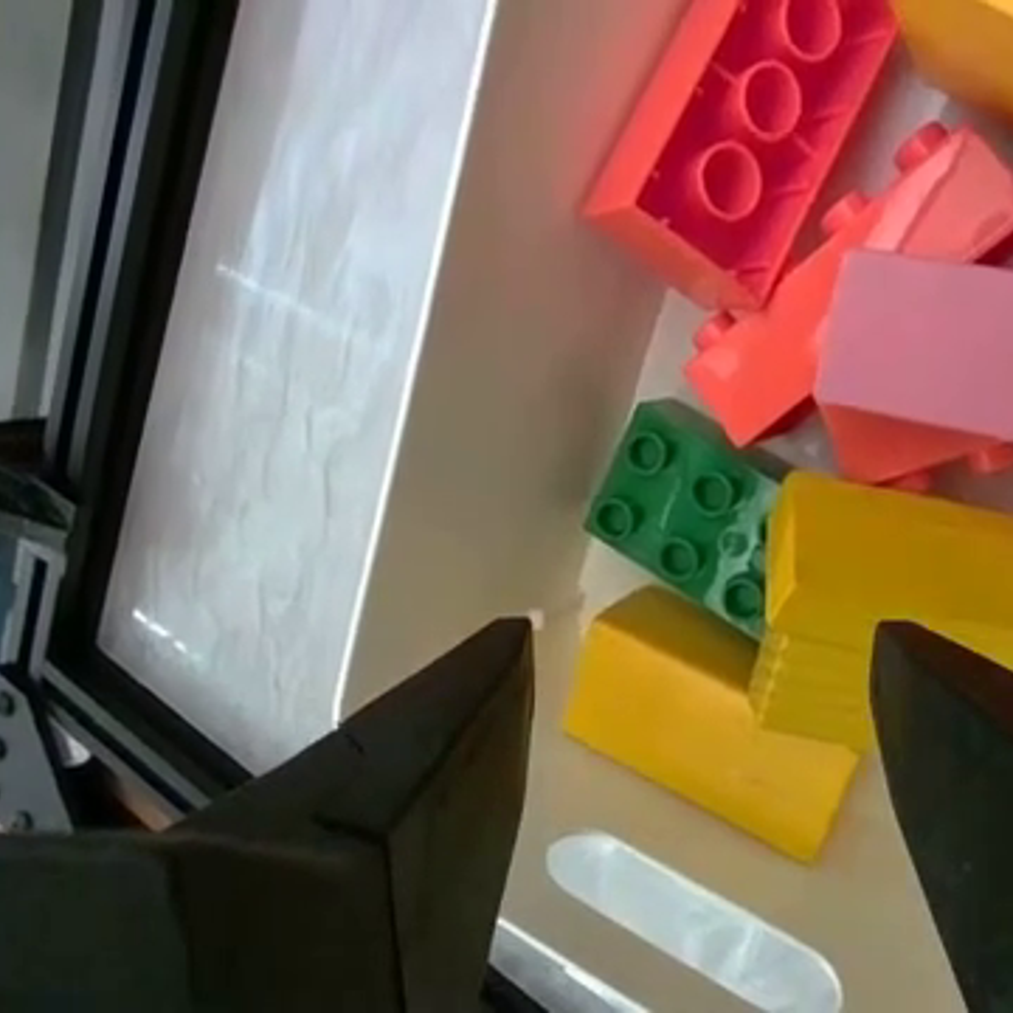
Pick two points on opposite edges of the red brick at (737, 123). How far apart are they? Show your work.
True span ≈ 3.6 cm
Opposite edges: (651, 80), (832, 172)
Apparent span = √((832 − 651)² + (172 − 80)²) = 203 px
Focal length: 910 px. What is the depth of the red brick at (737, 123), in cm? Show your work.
Depth = focal length × true span / apparent span = 910 × 3.6 / 203 = 16.1 cm
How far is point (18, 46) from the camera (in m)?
1.497
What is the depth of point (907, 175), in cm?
15.2
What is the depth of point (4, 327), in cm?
163.5
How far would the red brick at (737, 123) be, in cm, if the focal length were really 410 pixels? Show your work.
Depth = focal length × true span / apparent span = 410 × 3.6 / 203 = 7.3 cm
